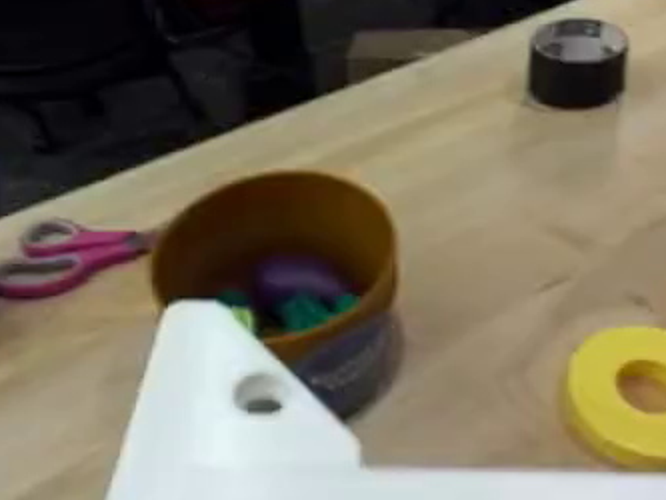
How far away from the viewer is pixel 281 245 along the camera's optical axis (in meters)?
0.48

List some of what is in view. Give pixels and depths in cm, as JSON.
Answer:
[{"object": "orange bucket", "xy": [281, 281], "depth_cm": 45.8}, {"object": "holder", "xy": [657, 397], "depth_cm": 41.4}]

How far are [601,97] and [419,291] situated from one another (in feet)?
0.89

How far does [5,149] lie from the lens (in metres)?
2.35

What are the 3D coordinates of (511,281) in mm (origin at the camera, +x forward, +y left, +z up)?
(495, -122, -21)

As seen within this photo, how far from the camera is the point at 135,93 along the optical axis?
2.52m

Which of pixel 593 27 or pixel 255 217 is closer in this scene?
pixel 255 217

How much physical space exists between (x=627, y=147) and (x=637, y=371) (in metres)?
0.23

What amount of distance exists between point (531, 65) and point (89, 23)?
4.443 ft

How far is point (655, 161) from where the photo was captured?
570 mm

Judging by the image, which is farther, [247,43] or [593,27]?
[247,43]

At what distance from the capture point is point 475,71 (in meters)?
0.70

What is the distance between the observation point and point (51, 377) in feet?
1.58

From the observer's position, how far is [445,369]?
448 mm

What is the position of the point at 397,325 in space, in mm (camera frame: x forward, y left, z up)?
(478, -42, -49)

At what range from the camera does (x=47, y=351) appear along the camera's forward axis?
499mm

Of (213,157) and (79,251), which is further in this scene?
(213,157)

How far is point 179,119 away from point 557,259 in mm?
2013
